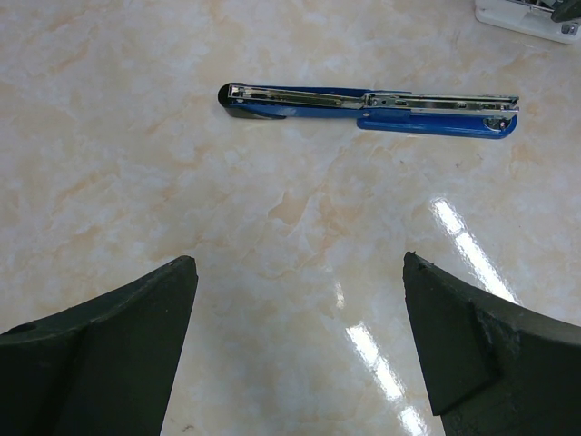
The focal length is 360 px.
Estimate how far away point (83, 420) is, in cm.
7.6
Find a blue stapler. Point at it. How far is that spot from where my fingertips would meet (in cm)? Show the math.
Where the fingertips would meet: pixel (297, 264), depth ≈ 14.9 cm
Blue stapler: pixel (487, 117), depth ≈ 33.4 cm
Ahead = object depth - fingertip depth = 33.4 - 14.9 = 18.5 cm
Right of the fingertips ≈ 18.1 cm
Down from the fingertips ≈ -11.5 cm
Distance = √(ahead² + right² + down²) = √(18.5² + 18.1² + (-11.5)²) = 28.3 cm
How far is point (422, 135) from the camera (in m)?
0.35
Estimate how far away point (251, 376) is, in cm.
32.0
